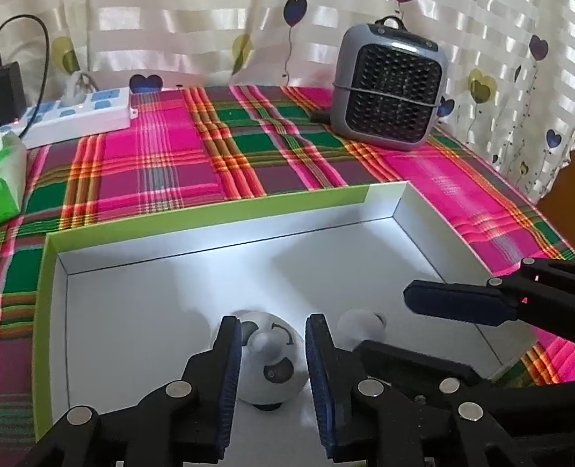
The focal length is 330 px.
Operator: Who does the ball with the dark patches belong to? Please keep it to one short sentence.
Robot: The photo doesn't show who owns it, so I can't tell.
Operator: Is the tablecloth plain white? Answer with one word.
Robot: No
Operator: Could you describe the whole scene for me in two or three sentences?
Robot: A shallow white box with a green rim sits on a colourful plaid tablecloth, holding a white ball with dark patches and another small pale object. Black gripper parts reach in from the bottom and right. Behind the box are a dark grey device with a grille, a white and blue item on the left, and a pale curtain with heart shapes.
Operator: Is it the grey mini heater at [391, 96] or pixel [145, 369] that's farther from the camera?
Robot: grey mini heater at [391, 96]
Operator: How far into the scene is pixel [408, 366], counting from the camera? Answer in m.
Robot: 0.113
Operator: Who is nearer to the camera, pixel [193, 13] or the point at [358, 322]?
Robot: point at [358, 322]
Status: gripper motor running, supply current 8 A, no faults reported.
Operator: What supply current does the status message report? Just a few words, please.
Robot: 8 A
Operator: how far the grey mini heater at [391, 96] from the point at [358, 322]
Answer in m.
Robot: 0.249
